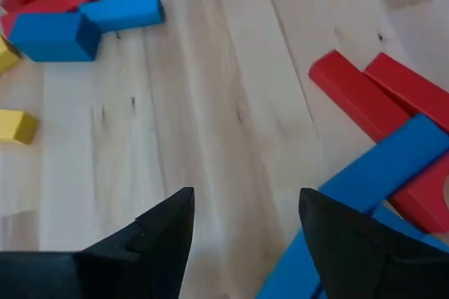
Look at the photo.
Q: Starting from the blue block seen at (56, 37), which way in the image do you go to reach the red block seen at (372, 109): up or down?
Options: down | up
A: down
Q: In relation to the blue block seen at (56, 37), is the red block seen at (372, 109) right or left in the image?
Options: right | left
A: right
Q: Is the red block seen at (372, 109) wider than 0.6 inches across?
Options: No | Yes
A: Yes
